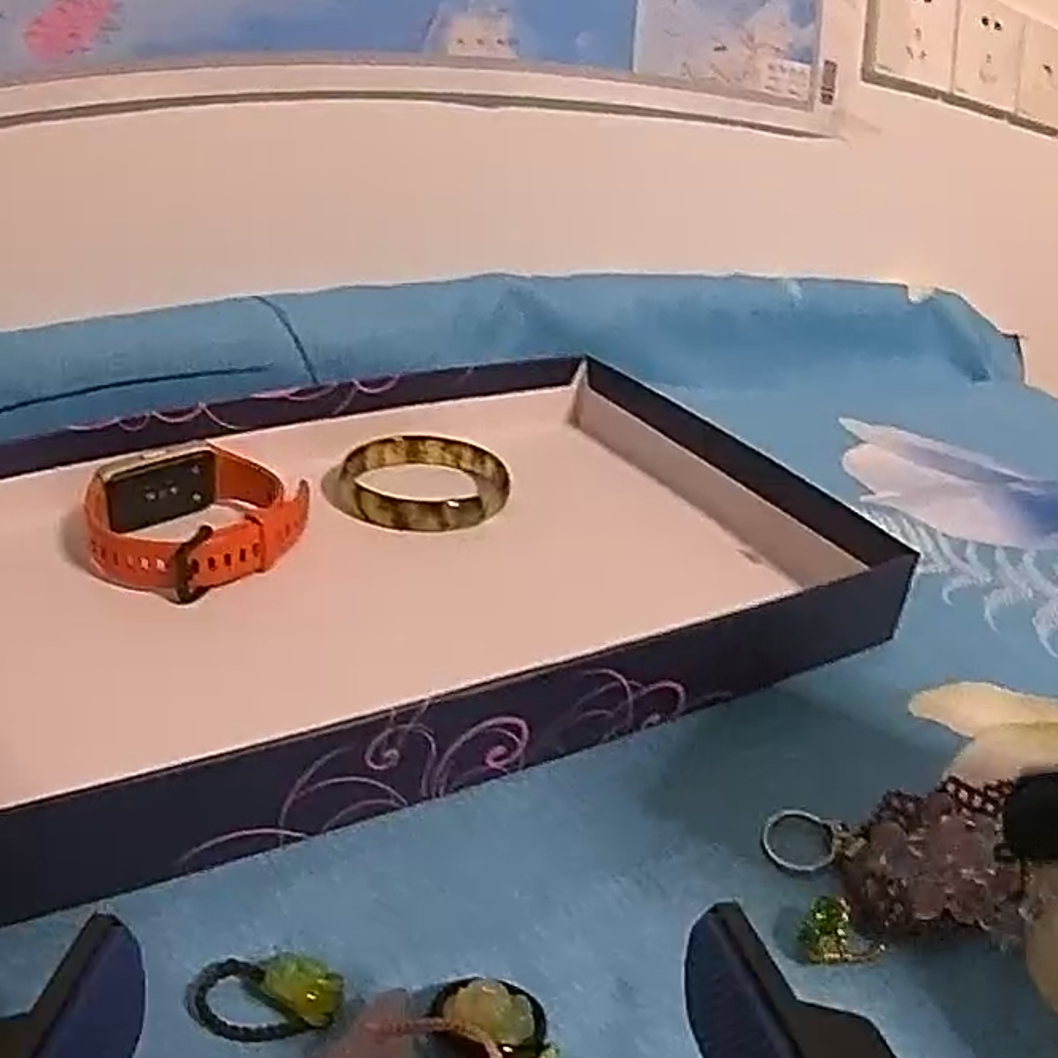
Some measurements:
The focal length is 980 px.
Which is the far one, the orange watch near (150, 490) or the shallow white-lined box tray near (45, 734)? the orange watch
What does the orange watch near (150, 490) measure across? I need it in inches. 2.8 in
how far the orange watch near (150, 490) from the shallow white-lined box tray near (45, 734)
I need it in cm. 11.0 cm
